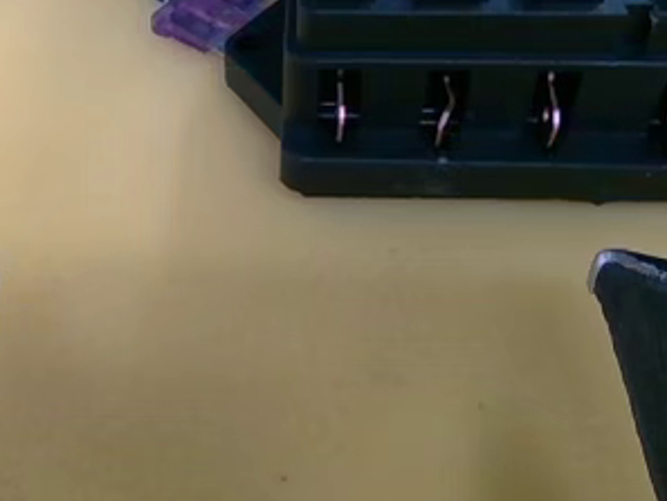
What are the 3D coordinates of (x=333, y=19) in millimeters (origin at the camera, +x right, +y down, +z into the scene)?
(0, -32, 121)

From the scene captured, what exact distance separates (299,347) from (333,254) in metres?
0.017

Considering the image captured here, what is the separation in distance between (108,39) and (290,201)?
5.1 cm

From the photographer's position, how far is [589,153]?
0.134 m

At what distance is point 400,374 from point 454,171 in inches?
1.27

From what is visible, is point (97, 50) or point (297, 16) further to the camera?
point (97, 50)

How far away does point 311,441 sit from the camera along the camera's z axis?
0.113 meters

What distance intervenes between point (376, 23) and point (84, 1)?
71mm

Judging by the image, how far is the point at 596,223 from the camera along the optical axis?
13.8cm

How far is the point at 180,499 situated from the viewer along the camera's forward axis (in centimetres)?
10.7

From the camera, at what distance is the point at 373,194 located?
137mm

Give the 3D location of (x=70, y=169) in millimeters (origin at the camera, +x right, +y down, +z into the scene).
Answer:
(-43, -13, 140)

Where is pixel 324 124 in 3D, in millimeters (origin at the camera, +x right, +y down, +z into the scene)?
(-2, -19, 132)

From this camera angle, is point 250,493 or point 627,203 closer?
point 250,493

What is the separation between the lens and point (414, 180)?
13.5 centimetres

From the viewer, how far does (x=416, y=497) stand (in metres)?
0.109

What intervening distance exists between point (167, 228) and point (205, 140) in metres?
0.019

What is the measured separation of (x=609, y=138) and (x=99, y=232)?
7.7cm

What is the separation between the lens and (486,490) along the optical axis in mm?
109

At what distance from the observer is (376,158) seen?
0.430 ft

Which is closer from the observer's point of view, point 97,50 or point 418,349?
point 418,349
